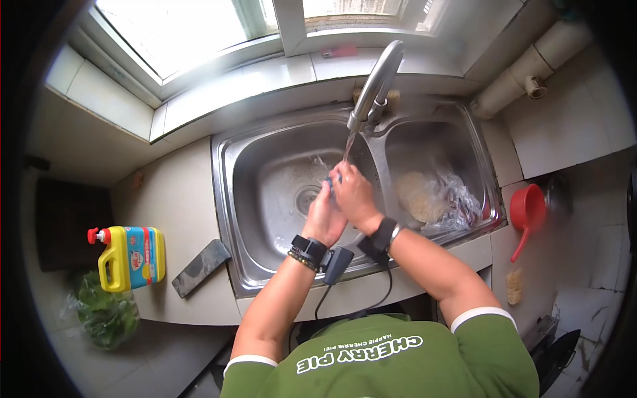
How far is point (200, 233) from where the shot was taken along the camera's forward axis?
43.5cm

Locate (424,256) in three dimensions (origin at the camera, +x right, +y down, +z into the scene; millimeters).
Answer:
(144, 77, 289)

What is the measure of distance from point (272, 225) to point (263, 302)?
14.35 inches

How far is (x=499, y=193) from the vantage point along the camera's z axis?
457 millimetres

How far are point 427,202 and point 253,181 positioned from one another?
53.2 cm

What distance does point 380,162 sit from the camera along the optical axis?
0.474 m

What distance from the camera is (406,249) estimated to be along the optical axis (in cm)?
31.1

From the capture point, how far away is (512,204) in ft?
1.373

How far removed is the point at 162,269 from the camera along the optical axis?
39.0 cm

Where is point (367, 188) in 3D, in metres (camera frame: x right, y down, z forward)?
(0.065, -0.035, 0.373)

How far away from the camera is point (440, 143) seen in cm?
56.4

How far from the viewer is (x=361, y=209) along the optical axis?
356 mm

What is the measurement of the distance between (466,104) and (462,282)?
52.9cm

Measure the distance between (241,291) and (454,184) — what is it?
2.050ft

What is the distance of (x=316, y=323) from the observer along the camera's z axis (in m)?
0.521

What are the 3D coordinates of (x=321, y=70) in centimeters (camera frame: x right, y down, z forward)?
(-2.3, -29.5, 37.1)
